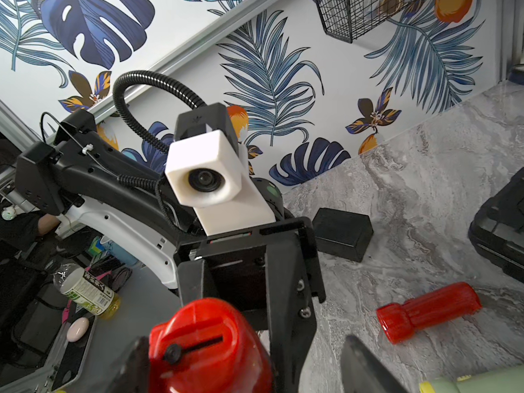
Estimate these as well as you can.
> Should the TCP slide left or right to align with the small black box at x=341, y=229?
Right for the small black box at x=341, y=229.
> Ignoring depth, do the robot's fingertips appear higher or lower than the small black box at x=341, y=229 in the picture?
The robot's fingertips are lower in the picture.
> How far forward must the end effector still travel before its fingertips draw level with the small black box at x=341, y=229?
Estimated 14.4 inches.
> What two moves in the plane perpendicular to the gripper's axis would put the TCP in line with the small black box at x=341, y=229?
Move 6.8 inches to the right and 7.4 inches down.
